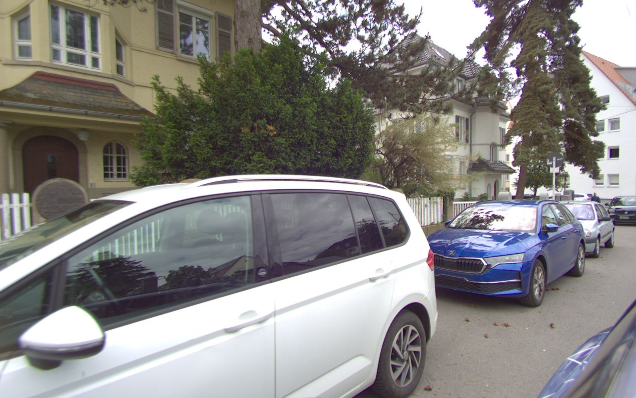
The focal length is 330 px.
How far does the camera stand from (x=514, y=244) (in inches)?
180

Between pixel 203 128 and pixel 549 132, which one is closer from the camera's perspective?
pixel 203 128

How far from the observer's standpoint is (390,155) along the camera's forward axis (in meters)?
10.3

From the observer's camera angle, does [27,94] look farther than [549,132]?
No

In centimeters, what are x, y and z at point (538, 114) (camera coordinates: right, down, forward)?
(1334, -461, 1956)

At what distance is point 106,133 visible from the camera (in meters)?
9.14

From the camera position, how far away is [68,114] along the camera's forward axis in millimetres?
7629

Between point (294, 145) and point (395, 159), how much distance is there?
525cm

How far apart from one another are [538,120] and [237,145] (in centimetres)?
2022

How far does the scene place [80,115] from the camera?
7.78 meters

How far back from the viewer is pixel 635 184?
1304 inches

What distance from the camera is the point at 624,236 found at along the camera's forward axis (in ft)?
40.0

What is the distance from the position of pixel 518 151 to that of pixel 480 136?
16.7 ft

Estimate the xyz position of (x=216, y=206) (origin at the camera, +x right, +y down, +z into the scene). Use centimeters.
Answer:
(-50, 6, 167)

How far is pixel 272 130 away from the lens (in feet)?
18.9

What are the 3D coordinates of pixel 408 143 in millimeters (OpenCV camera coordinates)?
(2833, -1470, 9792)

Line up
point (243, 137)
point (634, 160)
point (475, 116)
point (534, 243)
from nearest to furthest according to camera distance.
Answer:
point (534, 243) < point (243, 137) < point (475, 116) < point (634, 160)

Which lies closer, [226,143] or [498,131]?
[226,143]

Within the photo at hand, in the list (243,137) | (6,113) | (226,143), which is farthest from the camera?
(6,113)

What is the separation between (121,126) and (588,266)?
11.6 m

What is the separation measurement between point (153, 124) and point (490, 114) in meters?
24.7

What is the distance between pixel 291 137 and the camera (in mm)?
5960

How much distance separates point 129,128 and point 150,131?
10.2 feet
